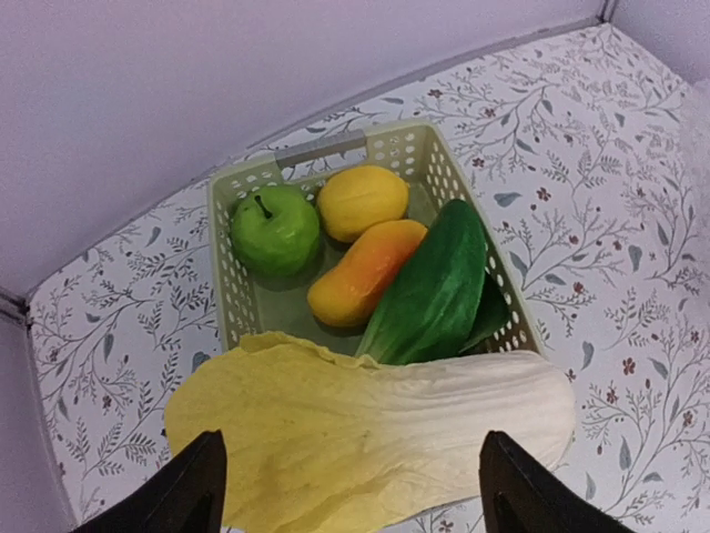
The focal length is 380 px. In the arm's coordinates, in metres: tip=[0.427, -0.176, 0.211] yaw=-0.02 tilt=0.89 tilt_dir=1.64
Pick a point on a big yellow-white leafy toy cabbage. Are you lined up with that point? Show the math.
Big yellow-white leafy toy cabbage: pixel (346, 444)
Going straight down, the gripper lands at: (368, 443)
Gap right in the image ≈ -0.009 m
Gap up in the image ≈ 0.000 m
Image right, in the arm's axes = (cos(yaw), sin(yaw)) = (cos(-0.02), sin(-0.02)) = (1.000, -0.020)
Image up, in the arm's axes = (-sin(yaw), cos(yaw)) = (0.020, 1.000)
Move = gap right × image right + gap up × image up = -0.009 × (1.000, -0.020) + 0.000 × (0.020, 1.000) = (-0.009, 0.000) m
New position = tip + move = (0.427, -0.176) + (-0.009, 0.000) = (0.418, -0.176) m
Distance to move = √((-0.009)² + 0.000²) = 0.009 m
Lined up (within 0.02 m)? 0.009 < 0.02, so yes
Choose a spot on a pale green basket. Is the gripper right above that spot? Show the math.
Pale green basket: pixel (407, 147)
Going straight down, the gripper lands at: (368, 443)
Gap right in the image ≈ 0.035 m
Gap up in the image ≈ 0.249 m
Image right, in the arm's axes = (cos(yaw), sin(yaw)) = (cos(-0.02), sin(-0.02)) = (1.000, -0.020)
Image up, in the arm's axes = (-sin(yaw), cos(yaw)) = (0.020, 1.000)
Move = gap right × image right + gap up × image up = 0.035 × (1.000, -0.020) + 0.249 × (0.020, 1.000) = (0.040, 0.248) m
New position = tip + move = (0.427, -0.176) + (0.040, 0.248) = (0.467, 0.072) m
Distance to move = √(0.040² + 0.248²) = 0.251 m
Lined up (within 0.02 m)? 0.251 ≥ 0.02, so no
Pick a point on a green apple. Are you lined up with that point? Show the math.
Green apple: pixel (274, 222)
Going straight down, the gripper lands at: (368, 443)
Gap right in the image ≈ -0.078 m
Gap up in the image ≈ 0.163 m
Image right, in the arm's axes = (cos(yaw), sin(yaw)) = (cos(-0.02), sin(-0.02)) = (1.000, -0.020)
Image up, in the arm's axes = (-sin(yaw), cos(yaw)) = (0.020, 1.000)
Move = gap right × image right + gap up × image up = -0.078 × (1.000, -0.020) + 0.163 × (0.020, 1.000) = (-0.075, 0.165) m
New position = tip + move = (0.427, -0.176) + (-0.075, 0.165) = (0.352, -0.011) m
Distance to move = √((-0.075)² + 0.165²) = 0.181 m
Lined up (within 0.02 m)? 0.181 ≥ 0.02, so no
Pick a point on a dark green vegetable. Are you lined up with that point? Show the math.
Dark green vegetable: pixel (425, 313)
Going straight down, the gripper lands at: (368, 443)
Gap right in the image ≈ 0.034 m
Gap up in the image ≈ 0.079 m
Image right, in the arm's axes = (cos(yaw), sin(yaw)) = (cos(-0.02), sin(-0.02)) = (1.000, -0.020)
Image up, in the arm's axes = (-sin(yaw), cos(yaw)) = (0.020, 1.000)
Move = gap right × image right + gap up × image up = 0.034 × (1.000, -0.020) + 0.079 × (0.020, 1.000) = (0.036, 0.078) m
New position = tip + move = (0.427, -0.176) + (0.036, 0.078) = (0.463, -0.098) m
Distance to move = √(0.036² + 0.078²) = 0.086 m
Lined up (within 0.02 m)? 0.086 ≥ 0.02, so no
